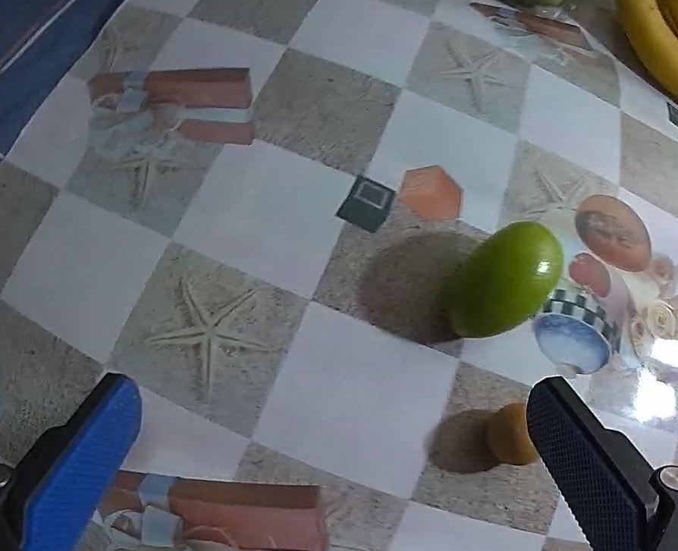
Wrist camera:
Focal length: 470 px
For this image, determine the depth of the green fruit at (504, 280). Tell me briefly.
0.170 meters, roughly.
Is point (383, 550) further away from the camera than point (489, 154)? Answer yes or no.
no
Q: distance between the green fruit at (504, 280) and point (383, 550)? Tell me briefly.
It comes to 0.116 meters.
